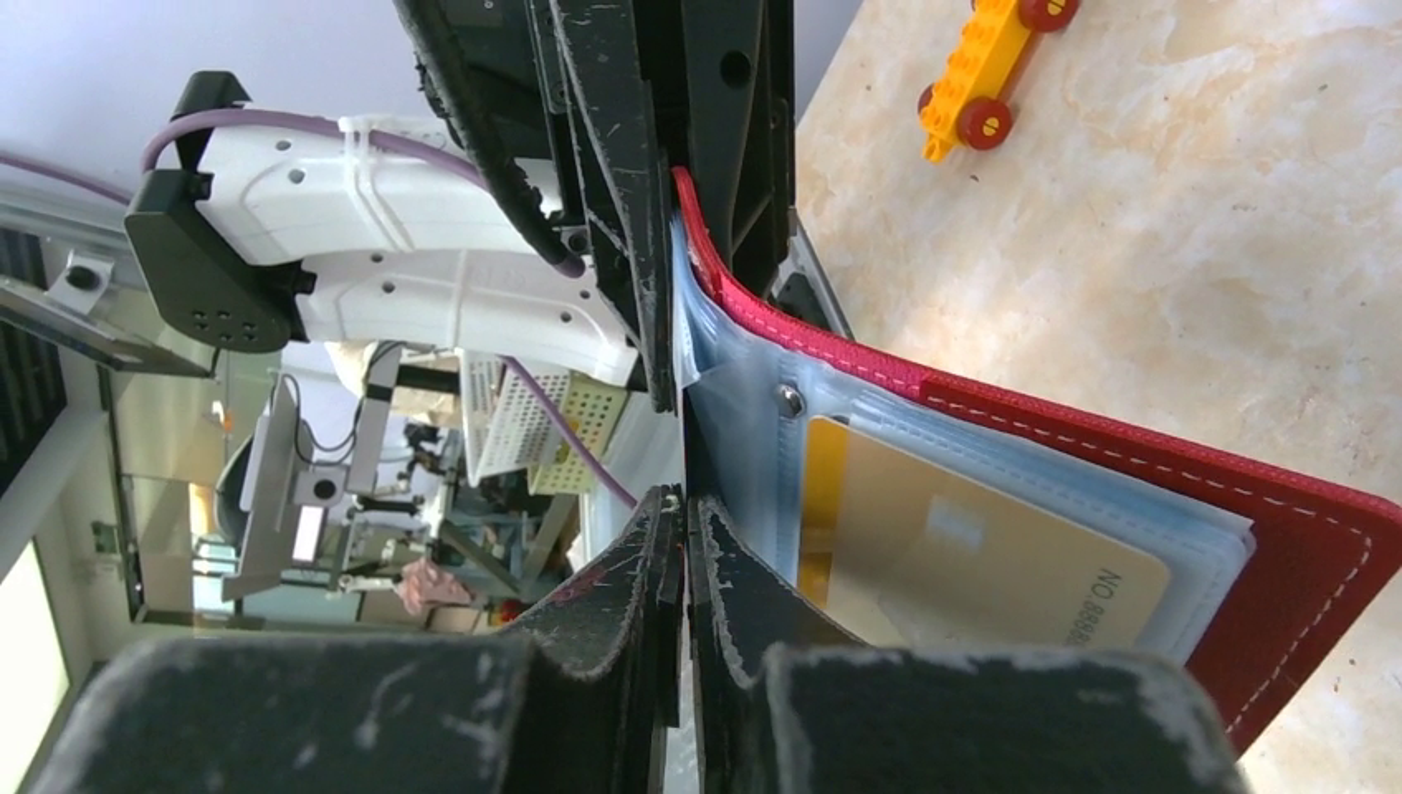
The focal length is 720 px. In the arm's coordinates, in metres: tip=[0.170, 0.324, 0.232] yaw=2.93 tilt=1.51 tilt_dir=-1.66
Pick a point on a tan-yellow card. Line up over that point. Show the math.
Tan-yellow card: at (959, 563)
Going straight down, the gripper lands at: (1291, 624)
Error right in the image ≈ 0.044 m (as if seen from straight overhead; perspective puts the point's pixel left of the landing spot)
Error up in the image ≈ -0.024 m (as if seen from straight overhead; perspective puts the point's pixel above the landing spot)
Image right, in the arm's axes = (cos(yaw), sin(yaw)) = (cos(2.93), sin(2.93)) = (-0.978, 0.210)
Image up, in the arm's axes = (-sin(yaw), cos(yaw)) = (-0.210, -0.978)
Move = error right · image right + error up · image up = 0.044 · (-0.978, 0.210) + (-0.024) · (-0.210, -0.978) = (-0.038, 0.033) m
Target = tip + move = (0.170, 0.324) + (-0.038, 0.033) = (0.132, 0.357) m
Distance to move = √((-0.038)² + 0.033²) = 0.050 m
Lined up already (within 0.02 m)? 0.050 ≥ 0.02, so no
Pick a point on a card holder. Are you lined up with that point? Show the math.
Card holder: at (1158, 480)
Going straight down, the gripper lands at: (1291, 624)
Error right in the image ≈ 0.076 m (as if seen from straight overhead; perspective puts the point's pixel left of the landing spot)
Error up in the image ≈ -0.022 m (as if seen from straight overhead; perspective puts the point's pixel above the landing spot)
Image right, in the arm's axes = (cos(yaw), sin(yaw)) = (cos(2.93), sin(2.93)) = (-0.978, 0.210)
Image up, in the arm's axes = (-sin(yaw), cos(yaw)) = (-0.210, -0.978)
Move = error right · image right + error up · image up = 0.076 · (-0.978, 0.210) + (-0.022) · (-0.210, -0.978) = (-0.070, 0.037) m
Target = tip + move = (0.170, 0.324) + (-0.070, 0.037) = (0.100, 0.361) m
Distance to move = √((-0.070)² + 0.037²) = 0.079 m
Lined up (within 0.02 m)? 0.079 ≥ 0.02, so no
